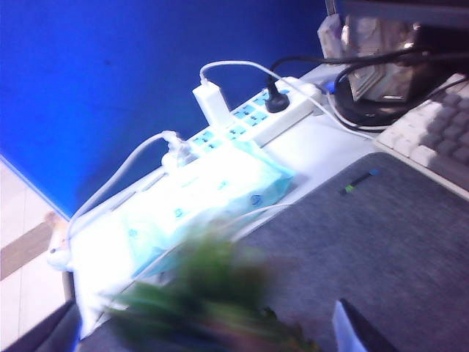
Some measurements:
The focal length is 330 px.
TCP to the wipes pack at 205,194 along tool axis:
28 cm
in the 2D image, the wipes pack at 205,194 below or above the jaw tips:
above
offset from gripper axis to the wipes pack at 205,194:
4 cm to the left and 16 cm down
